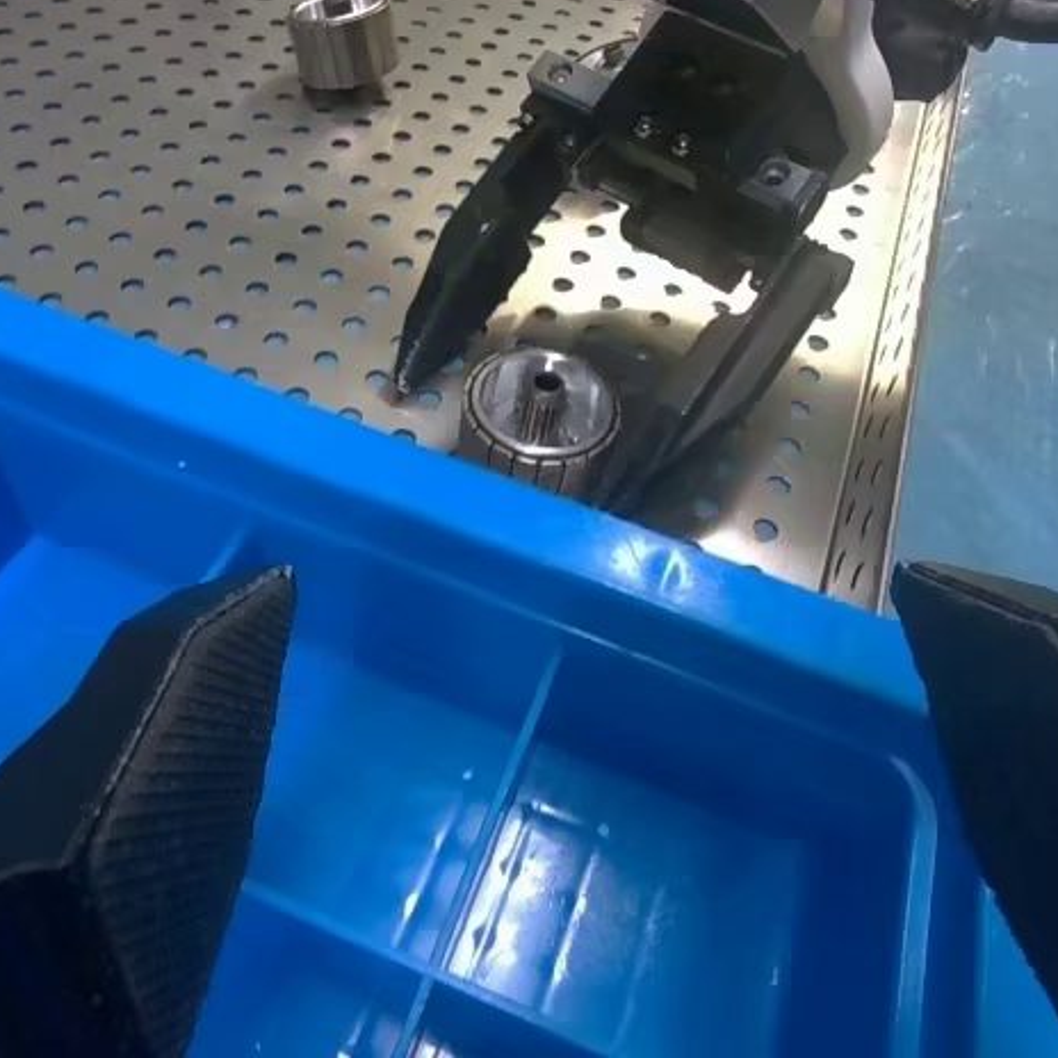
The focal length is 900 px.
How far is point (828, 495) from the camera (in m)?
0.22
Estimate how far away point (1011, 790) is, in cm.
7.8
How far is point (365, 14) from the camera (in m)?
0.29
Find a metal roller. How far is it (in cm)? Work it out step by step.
Location: (345, 44)
Opposite edges: (294, 46), (393, 29)
Apparent size = sqrt((393 - 294)^2 + (46 - 29)^2) = 100 px
True size: about 3.3 cm
Depth = focal length * true size / apparent size = 900 * 3.3 / 100 = 29.7 cm
